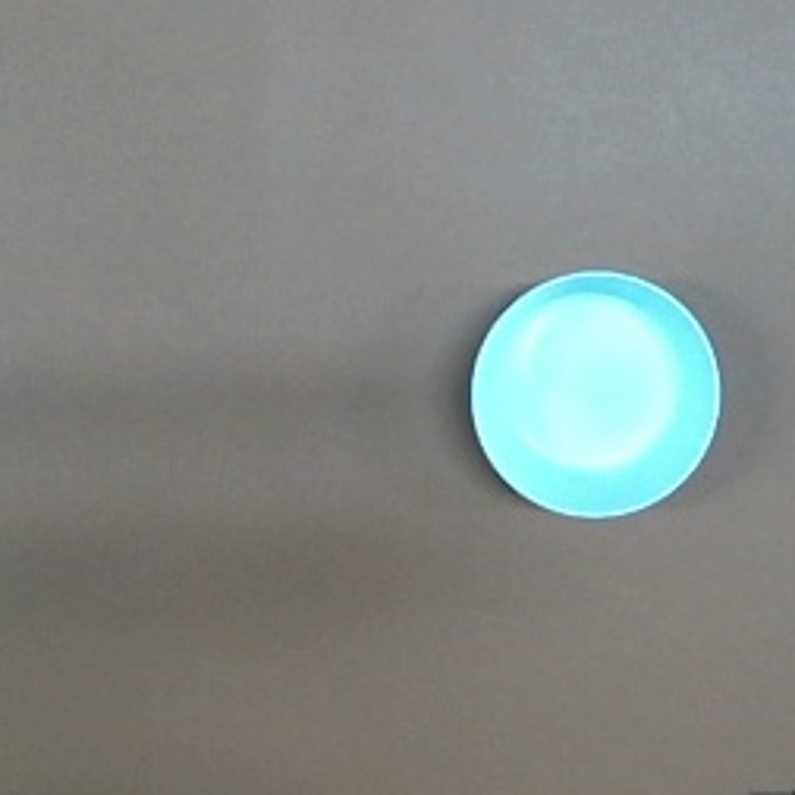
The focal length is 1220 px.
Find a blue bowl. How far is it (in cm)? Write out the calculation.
Pixel: (595, 397)
Endpoints: (469, 395), (721, 395)
Size in pixels = 721 - 469 = 252 px
Actual size ≈ 12.4 cm
Depth = focal length · actual size / size in pixels = 1220 · 12.4 / 252 = 60.0 cm
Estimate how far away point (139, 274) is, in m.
0.629
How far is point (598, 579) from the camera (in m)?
0.644
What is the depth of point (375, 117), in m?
0.615
